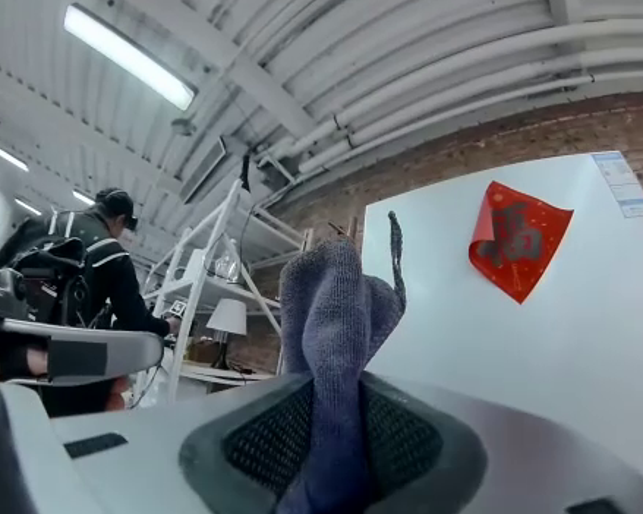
Query: Could you estimate how far the surface at column 220, row 277 is from the camera?
Result: 40.5 in.
Query: From where this photo was taken, how far away is the surface at column 214, row 136?
Result: 76.5 in.
Query: What distance is the surface at column 185, row 199 from the camera at?
Result: 95.6 in.
